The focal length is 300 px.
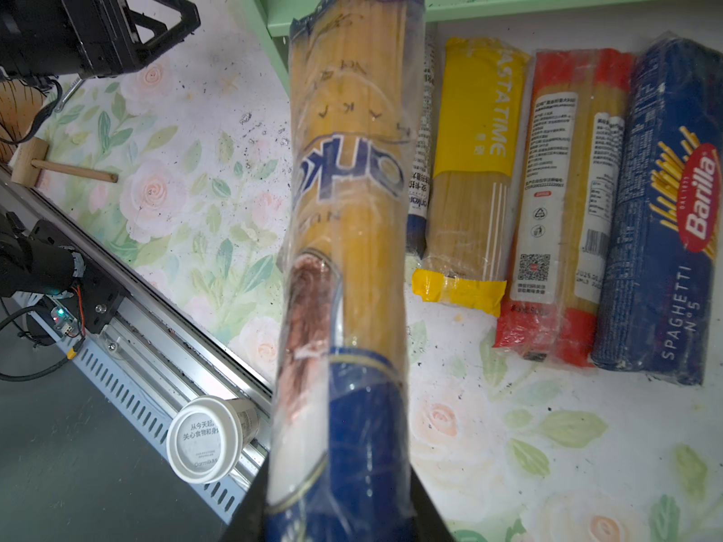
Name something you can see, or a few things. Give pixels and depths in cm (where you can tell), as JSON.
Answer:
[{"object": "yellow pack", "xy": [472, 164], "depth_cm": 31.1}, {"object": "clear pack", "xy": [346, 235]}]

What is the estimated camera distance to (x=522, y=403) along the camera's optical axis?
11.70 inches

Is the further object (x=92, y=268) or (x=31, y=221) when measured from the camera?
(x=31, y=221)

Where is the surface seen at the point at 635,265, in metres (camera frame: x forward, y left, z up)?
(0.264, -0.216, 0.003)

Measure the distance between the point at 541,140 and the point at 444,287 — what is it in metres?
0.16

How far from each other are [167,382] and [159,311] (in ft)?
0.28

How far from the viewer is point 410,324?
1.068 ft

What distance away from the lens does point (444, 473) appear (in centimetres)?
29.4

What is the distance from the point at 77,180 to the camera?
43.2 cm

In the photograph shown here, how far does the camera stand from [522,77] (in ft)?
1.10

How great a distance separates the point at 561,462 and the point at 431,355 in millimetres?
139

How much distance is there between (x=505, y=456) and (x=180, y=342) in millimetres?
381

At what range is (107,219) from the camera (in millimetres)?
411

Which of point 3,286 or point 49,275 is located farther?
point 49,275

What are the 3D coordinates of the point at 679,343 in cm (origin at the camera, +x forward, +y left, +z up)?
(25.2, -24.0, -5.2)

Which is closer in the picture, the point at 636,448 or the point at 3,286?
the point at 636,448

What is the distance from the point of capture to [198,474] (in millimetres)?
256

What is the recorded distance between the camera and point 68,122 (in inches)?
17.95
